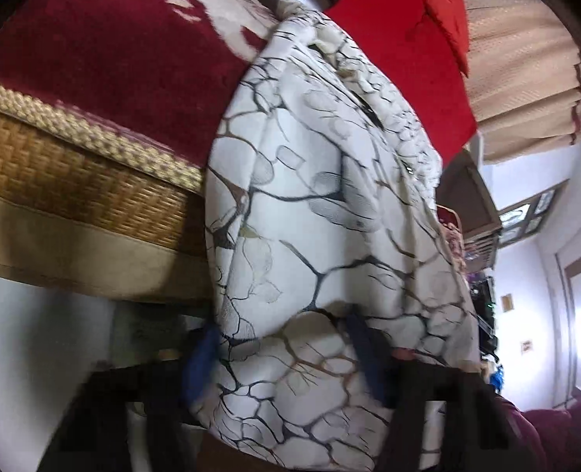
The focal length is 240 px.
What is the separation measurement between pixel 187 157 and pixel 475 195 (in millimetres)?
1564

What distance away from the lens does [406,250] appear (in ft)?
0.298

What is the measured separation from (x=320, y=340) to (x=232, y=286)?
4.2 centimetres

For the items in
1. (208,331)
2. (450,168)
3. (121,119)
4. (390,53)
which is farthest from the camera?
(450,168)

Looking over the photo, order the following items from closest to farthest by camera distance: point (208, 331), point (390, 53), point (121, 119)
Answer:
point (121, 119)
point (208, 331)
point (390, 53)

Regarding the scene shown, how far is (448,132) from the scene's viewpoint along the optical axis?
2.453 ft

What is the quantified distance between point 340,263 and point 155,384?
3.13 inches

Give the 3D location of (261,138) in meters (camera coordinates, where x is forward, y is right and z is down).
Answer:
(0.081, -0.010, -0.035)

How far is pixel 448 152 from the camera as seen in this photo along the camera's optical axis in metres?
0.832

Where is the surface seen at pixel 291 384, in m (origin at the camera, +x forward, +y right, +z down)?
(0.083, 0.001, 0.059)

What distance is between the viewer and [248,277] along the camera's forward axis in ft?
0.278

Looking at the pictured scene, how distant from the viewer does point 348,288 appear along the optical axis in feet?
0.294

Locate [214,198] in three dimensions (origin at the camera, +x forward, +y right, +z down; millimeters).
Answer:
(83, -27, -14)

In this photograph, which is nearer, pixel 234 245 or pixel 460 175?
pixel 234 245

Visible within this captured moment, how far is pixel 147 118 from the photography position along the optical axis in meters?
0.070

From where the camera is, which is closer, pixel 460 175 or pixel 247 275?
pixel 247 275

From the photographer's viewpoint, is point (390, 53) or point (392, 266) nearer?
point (392, 266)

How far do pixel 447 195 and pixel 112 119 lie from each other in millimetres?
1577

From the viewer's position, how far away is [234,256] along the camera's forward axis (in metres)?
0.084

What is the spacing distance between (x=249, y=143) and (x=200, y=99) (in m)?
0.031

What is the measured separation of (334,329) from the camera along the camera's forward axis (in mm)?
91

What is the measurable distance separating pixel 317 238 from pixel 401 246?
0.036 metres

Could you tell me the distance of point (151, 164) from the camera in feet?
0.241
